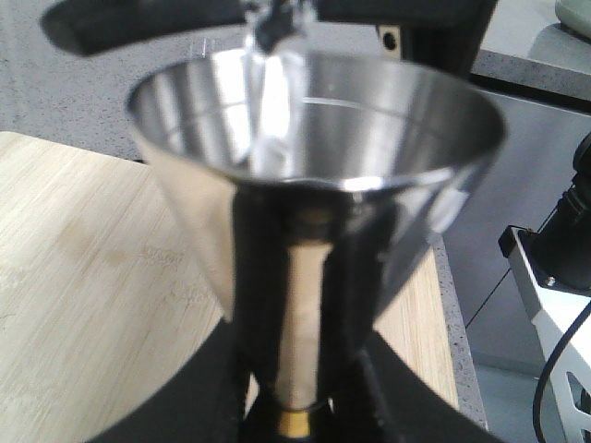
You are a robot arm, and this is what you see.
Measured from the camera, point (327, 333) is 6.9 centimetres away.
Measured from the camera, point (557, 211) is 43.0 centimetres away.
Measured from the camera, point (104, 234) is 23.7 centimetres away.
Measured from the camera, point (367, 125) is 12.3 centimetres away.
